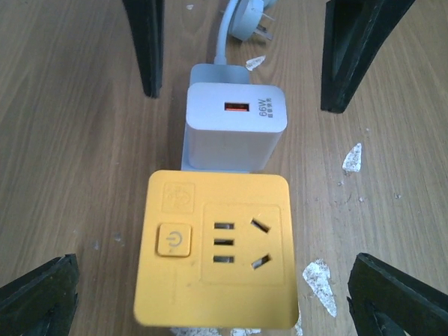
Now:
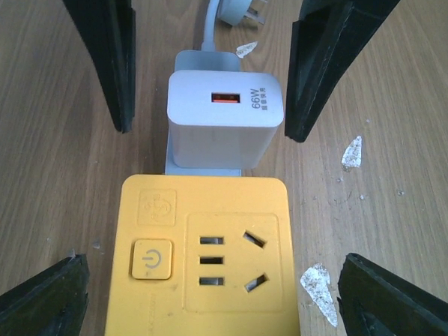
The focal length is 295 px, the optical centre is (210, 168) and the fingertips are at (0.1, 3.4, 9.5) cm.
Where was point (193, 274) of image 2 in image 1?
[208, 252]
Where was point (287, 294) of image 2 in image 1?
[287, 271]
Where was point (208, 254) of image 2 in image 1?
[221, 236]
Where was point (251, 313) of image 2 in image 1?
[256, 286]
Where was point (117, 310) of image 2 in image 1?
[145, 281]
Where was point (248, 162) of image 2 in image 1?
[255, 164]
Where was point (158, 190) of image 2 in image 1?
[179, 183]
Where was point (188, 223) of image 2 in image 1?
[204, 211]
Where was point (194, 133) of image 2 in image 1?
[208, 138]
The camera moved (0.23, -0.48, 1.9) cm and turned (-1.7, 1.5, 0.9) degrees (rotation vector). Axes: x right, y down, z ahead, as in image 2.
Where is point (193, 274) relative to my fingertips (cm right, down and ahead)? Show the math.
Same point in image 1: (208, 252)
Lens distortion: small
With the camera's turn undone = (208, 252) rotated by (1.7, -1.5, -0.9) degrees = (202, 243)
Shift in y = 243 - 274 = -31 px
Pixels from centre = 243 - 168 = 75 px
Depth = (focal length * move down - pixels from centre * move ahead) / shift = (295 * (-0.48) - 75 * 1.9) / (-31) = (-141.6 - 142.5) / (-31) = -284.1 / (-31) = 9.2 cm
Right of the camera = (x - centre x) * depth / focal length = (193 - 210) * 9.2 / 295 = -0.5 cm
Down from the camera = (y - centre y) * depth / focal length = (274 - 168) * 9.2 / 295 = 3.3 cm
Offset = (right, down, depth) - fingertips = (-0.5, 3.3, 9.2) - (0.1, 3.4, 9.5) = (-0.6, -0.1, -0.3) cm
Would closing now pinch that exact spot? yes
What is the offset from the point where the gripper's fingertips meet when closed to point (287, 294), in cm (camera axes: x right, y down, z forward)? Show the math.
Same point in image 1: (287, 271)
Lens distortion: small
With the camera's turn undone = (287, 271) rotated by (1.7, -1.5, -0.9) degrees = (280, 260)
Shift in y = 260 - 294 = -34 px
Pixels from centre = 260 - 168 = 92 px
Depth = (focal length * move down - pixels from centre * move ahead) / shift = (295 * (-0.48) - 92 * 1.9) / (-34) = (-141.6 - 174.8) / (-34) = -316.4 / (-34) = 9.3 cm
Right of the camera = (x - centre x) * depth / focal length = (287 - 210) * 9.3 / 295 = 2.4 cm
Down from the camera = (y - centre y) * depth / focal length = (294 - 168) * 9.3 / 295 = 4.0 cm
Offset = (right, down, depth) - fingertips = (2.4, 4.0, 9.3) - (0.1, 3.4, 9.5) = (2.3, 0.6, -0.2) cm
Would closing now pinch that exact spot? maybe
